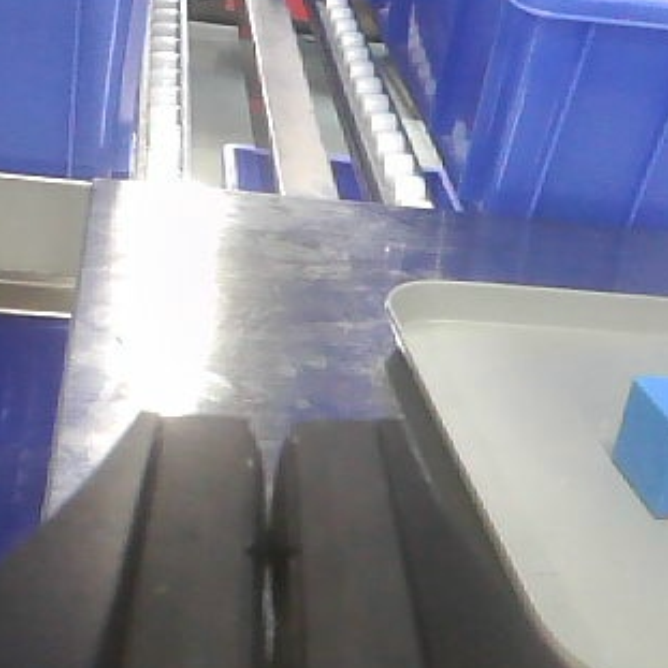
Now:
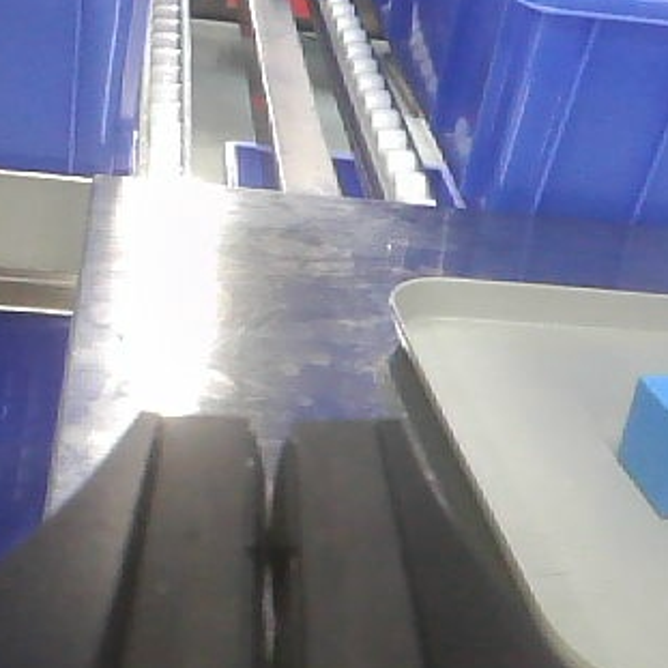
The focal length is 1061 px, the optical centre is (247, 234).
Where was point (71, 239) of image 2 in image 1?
[70, 242]
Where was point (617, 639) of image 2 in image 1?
[611, 638]
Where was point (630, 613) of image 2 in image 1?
[624, 613]
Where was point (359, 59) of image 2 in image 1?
[357, 62]
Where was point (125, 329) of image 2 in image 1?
[124, 332]
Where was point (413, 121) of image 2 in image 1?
[411, 124]
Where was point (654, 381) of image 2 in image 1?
[648, 382]
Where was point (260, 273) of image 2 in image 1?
[258, 276]
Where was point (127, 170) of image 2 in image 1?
[126, 173]
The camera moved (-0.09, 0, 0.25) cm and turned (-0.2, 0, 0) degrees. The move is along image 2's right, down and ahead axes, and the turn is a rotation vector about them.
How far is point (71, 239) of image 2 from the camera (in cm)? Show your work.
Match in image 1: (70, 242)
Lens distortion: small
Without the rotation = (70, 242) rotated by (0.2, 0, 0) degrees = (70, 238)
Shift in x = 70 - 71 = -1 px, too small to triangulate
Depth by eye ≈ 60.9 cm
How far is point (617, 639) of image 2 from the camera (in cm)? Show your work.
Match in image 1: (611, 638)
Lens distortion: small
Without the rotation = (611, 638) rotated by (0.2, 0, 0) degrees = (611, 634)
Shift in x = 611 - 617 = -6 px, too small to triangulate
Depth by eye ≈ 30.7 cm
